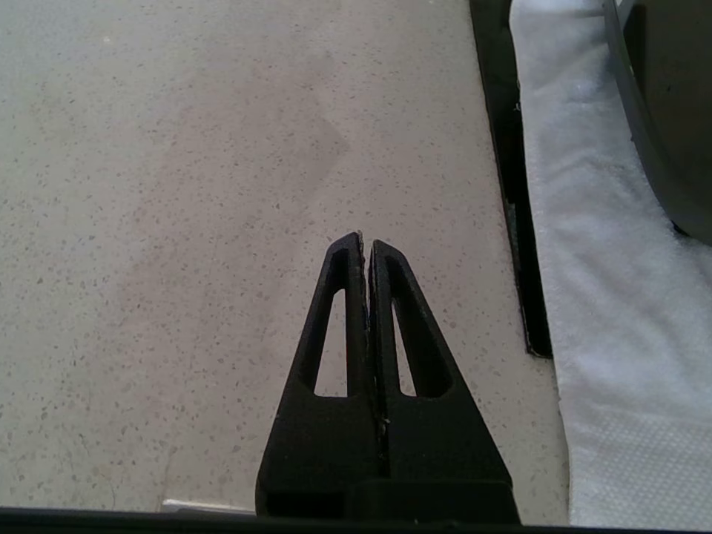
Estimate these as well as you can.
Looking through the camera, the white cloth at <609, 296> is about 33.7cm away.
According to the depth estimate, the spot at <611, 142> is 39.7cm from the camera.
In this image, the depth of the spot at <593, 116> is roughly 40.9cm.
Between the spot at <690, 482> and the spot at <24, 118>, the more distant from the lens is the spot at <24, 118>.
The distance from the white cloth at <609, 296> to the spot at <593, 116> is 16.0cm.
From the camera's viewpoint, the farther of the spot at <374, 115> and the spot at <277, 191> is the spot at <374, 115>.
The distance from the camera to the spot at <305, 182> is 35.3cm.
